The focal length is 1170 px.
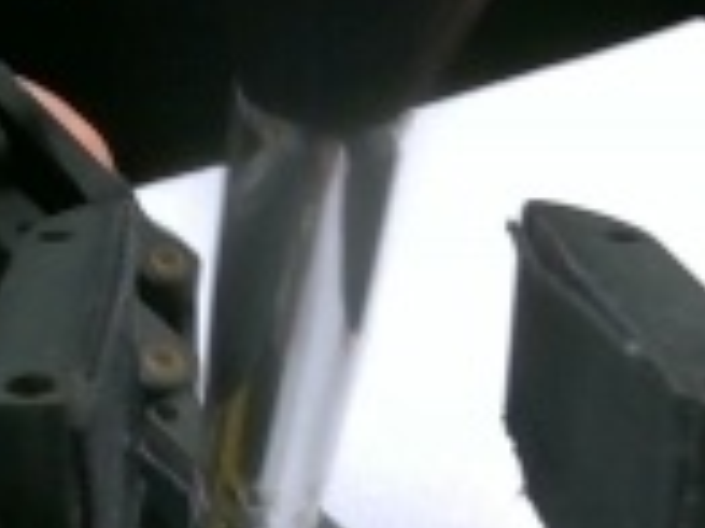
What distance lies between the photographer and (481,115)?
1.877 ft

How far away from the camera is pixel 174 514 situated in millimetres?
139

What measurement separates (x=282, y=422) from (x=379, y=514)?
239mm

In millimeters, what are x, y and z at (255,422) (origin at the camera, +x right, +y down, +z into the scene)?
(-9, 15, 109)

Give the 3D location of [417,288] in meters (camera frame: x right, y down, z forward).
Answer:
(0.023, 0.009, 0.444)

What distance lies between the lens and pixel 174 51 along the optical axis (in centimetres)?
127.1

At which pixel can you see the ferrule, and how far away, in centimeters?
(287, 363), 10.5 centimeters

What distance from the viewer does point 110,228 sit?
0.097m

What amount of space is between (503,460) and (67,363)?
0.294 metres

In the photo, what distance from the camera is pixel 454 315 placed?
0.426 metres

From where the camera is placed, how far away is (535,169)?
51.7 centimetres

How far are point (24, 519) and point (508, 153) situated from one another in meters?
0.476

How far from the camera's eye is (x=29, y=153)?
18.1cm

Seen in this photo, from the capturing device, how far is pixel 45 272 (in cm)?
8.6
